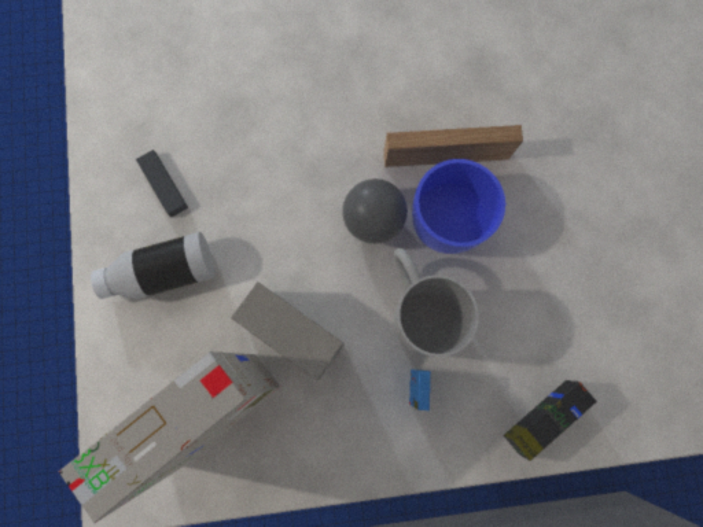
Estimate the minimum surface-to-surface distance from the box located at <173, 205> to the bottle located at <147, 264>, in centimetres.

3.3 cm.

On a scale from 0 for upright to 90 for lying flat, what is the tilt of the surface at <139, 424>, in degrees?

90 degrees.

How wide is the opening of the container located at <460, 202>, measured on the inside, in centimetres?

8.1 cm.

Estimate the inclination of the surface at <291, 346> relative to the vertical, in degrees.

90 degrees.

